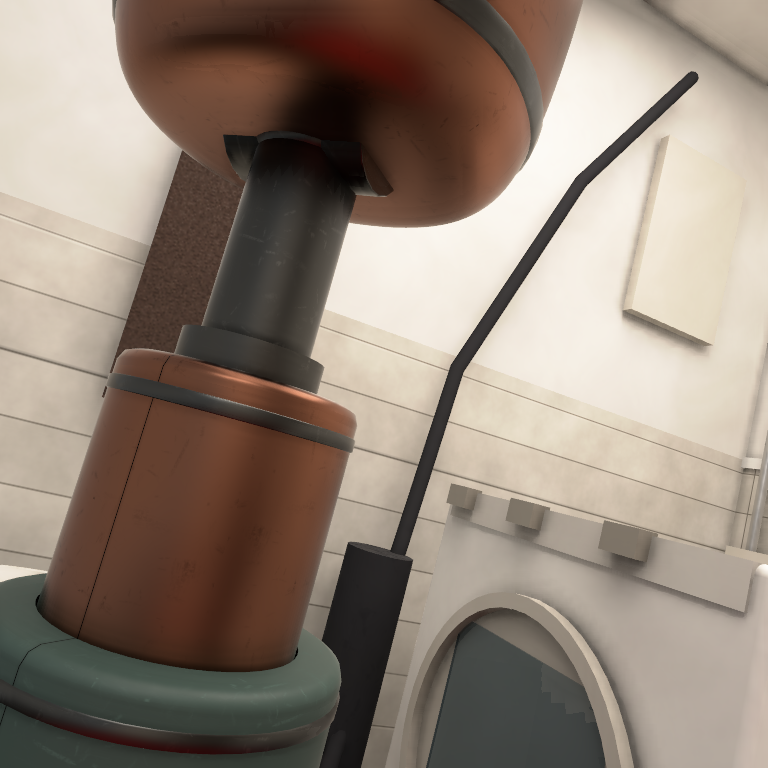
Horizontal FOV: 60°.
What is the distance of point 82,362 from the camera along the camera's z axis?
1.62 metres

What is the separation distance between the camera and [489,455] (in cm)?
207.4

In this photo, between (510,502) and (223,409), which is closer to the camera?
(223,409)

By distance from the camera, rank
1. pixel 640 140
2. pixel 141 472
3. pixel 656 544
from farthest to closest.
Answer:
1. pixel 640 140
2. pixel 656 544
3. pixel 141 472

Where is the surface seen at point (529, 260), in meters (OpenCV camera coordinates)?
(0.443, -0.376, 2.020)

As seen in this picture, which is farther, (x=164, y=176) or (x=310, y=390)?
(x=164, y=176)

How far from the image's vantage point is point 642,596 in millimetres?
913

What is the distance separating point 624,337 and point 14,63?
76.81 inches

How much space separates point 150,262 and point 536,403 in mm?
1242

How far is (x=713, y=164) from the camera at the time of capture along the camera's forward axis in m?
2.42

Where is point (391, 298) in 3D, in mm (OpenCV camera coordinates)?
(22, -251, 1951)

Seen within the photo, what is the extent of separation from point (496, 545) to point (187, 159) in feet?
3.85

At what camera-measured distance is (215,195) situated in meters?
1.67

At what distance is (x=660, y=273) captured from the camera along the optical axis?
230.5 centimetres

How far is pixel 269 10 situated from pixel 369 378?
1.49 meters

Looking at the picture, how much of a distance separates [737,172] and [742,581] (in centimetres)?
224.0

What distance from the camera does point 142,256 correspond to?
167.9cm

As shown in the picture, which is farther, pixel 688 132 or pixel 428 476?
pixel 688 132

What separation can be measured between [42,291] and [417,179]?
1318 mm

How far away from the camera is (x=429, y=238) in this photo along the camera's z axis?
2.00 metres

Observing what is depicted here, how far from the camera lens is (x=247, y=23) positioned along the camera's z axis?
1.480ft

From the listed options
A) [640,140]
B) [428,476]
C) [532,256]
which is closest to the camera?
[428,476]

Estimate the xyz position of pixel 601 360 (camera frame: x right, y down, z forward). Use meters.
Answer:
(0.740, -0.080, 2.258)
